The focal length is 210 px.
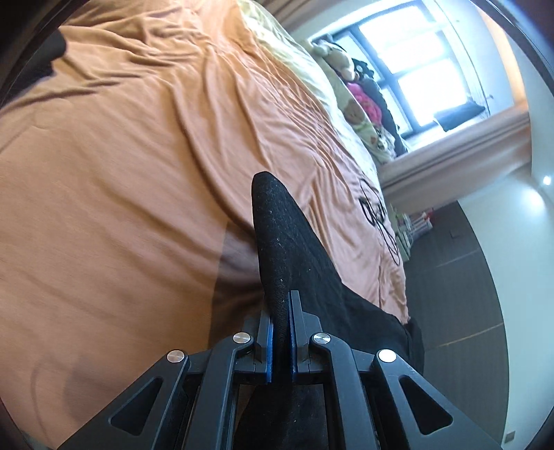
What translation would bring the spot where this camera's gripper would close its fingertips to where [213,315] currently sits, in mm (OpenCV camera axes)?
(-57, 35, 49)

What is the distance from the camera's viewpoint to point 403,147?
61.25 inches

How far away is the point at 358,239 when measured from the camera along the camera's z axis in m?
0.55

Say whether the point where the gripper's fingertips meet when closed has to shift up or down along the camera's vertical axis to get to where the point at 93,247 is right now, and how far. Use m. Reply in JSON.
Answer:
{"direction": "up", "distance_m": 0.028}

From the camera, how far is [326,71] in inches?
43.49

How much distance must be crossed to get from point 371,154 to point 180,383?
1.85 metres

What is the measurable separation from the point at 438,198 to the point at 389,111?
35.40 inches

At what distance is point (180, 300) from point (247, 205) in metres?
0.15

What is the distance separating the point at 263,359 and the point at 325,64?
1623 millimetres

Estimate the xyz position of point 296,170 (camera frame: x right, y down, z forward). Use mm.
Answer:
(38, -135, 405)

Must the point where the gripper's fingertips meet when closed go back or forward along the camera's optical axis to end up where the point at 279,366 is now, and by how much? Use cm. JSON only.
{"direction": "back", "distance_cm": 4.6}

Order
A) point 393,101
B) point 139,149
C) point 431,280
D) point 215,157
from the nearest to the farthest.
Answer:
point 139,149
point 215,157
point 431,280
point 393,101

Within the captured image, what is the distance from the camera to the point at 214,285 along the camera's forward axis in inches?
7.63

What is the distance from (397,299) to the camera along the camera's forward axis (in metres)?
0.71

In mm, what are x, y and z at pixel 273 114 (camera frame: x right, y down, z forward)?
(-7, -269, 405)

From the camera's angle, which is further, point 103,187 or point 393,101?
point 393,101

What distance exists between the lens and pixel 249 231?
25.2 cm

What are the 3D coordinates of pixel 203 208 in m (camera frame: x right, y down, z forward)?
(-0.078, -0.033, 0.215)

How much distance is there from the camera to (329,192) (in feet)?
1.60

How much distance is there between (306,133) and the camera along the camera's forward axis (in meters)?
0.54

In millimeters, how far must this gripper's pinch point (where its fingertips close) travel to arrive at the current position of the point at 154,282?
100

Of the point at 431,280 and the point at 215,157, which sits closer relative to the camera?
the point at 215,157

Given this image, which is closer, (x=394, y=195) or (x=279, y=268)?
(x=279, y=268)

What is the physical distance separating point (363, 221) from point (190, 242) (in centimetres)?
53.9

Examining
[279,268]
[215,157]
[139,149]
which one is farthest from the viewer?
[215,157]

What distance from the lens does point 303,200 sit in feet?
1.25

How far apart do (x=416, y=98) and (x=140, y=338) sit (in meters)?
2.83
